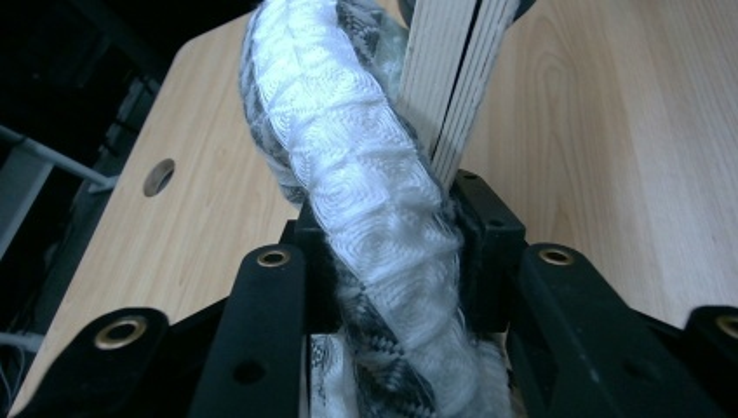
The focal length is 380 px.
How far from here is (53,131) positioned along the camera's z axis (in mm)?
1681

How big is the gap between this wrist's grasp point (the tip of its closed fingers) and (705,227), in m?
0.16

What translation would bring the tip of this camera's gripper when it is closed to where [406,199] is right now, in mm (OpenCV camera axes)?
(-2, -4, -34)

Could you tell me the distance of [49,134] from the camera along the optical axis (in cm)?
166.6

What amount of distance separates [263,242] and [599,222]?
229mm

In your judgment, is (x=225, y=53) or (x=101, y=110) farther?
(x=101, y=110)

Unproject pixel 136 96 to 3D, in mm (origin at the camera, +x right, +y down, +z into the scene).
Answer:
(-1256, -609, 2027)

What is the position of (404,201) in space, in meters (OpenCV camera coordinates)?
(0.007, -0.002, 0.077)

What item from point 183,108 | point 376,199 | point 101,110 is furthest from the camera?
point 101,110

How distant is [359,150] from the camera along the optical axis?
3.13 inches

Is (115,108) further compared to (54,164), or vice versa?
(115,108)

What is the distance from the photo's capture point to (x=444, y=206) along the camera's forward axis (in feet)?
0.28

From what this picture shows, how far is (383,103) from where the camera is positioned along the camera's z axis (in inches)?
3.32

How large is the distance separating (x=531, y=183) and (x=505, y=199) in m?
0.02

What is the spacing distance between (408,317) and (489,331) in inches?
0.85

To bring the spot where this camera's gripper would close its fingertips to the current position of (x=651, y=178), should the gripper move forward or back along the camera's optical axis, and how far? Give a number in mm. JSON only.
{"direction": "forward", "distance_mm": 81}

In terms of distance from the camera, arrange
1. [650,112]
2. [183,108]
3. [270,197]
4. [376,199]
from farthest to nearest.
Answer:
[183,108] > [270,197] > [650,112] > [376,199]

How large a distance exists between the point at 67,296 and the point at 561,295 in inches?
19.34

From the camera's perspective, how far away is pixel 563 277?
67mm

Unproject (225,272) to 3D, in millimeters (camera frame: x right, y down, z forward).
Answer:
(-116, 51, 304)

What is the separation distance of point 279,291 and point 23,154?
209.3 cm

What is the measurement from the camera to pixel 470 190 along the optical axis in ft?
0.32

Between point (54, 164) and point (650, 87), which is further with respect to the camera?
point (54, 164)

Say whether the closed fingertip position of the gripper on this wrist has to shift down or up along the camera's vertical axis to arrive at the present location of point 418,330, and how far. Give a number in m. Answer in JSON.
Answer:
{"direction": "down", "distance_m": 0.021}

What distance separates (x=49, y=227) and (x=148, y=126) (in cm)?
174.9

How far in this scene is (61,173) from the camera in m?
1.78

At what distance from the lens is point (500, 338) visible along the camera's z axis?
8.4 cm
